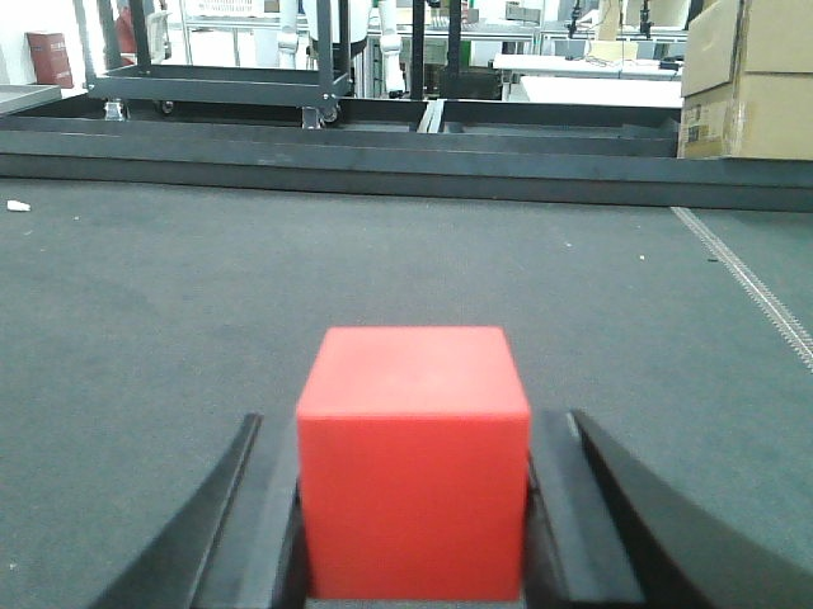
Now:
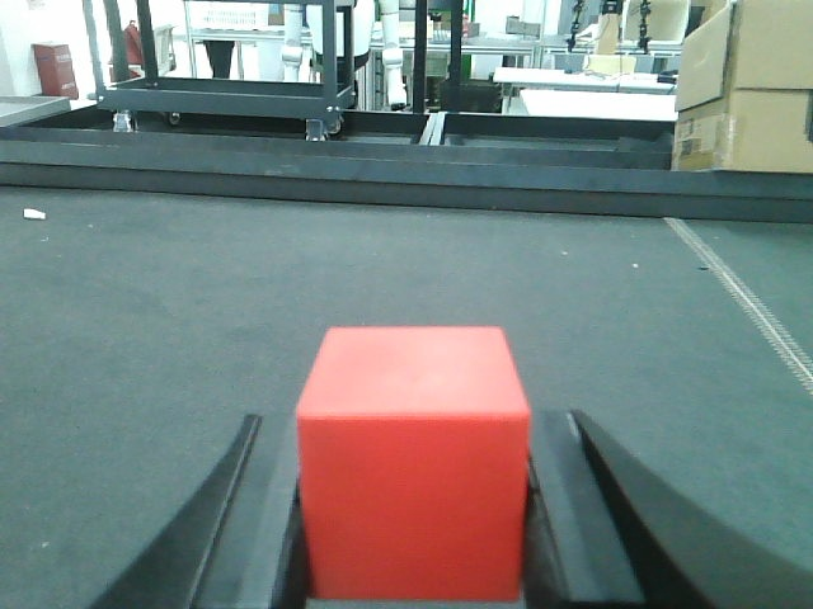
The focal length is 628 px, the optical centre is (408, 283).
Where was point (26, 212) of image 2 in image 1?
[9, 204]
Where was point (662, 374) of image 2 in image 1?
[672, 373]
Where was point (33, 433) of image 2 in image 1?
[7, 440]
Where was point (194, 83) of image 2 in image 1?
[187, 70]
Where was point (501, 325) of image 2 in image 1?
[501, 323]
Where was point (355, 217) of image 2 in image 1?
[350, 208]
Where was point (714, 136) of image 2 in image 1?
[722, 122]
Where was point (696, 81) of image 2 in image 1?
[704, 66]
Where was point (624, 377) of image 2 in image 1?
[632, 376]
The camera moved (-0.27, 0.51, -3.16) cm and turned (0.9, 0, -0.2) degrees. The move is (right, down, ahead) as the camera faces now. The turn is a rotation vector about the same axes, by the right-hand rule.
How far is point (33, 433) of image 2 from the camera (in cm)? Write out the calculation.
Match in image 1: (7, 440)
Lens distortion: small
Corrected for the turn = (7, 440) rotated by (-0.9, 0, 0.2) degrees = (5, 449)
Disparity in x = 5 - 33 = -28 px
Pixels from centre = 5 - 408 = -403 px
Depth = (focal length * move right - pixels from centre * move ahead) / disparity = (628 * (-0.27) - (-403) * (-3.16)) / (-28) = (-169.56 - 1273.48) / (-28) = -1443.04 / (-28) = 51.5 cm
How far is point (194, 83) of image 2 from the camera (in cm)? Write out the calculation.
Match in image 1: (187, 70)
Lens distortion: small
Corrected for the turn = (187, 70) rotated by (-0.9, 0, 0.2) degrees = (189, 80)
Disparity in x = 189 - 194 = -5 px, too small to triangulate
Depth by eye ≈ 195.0 cm
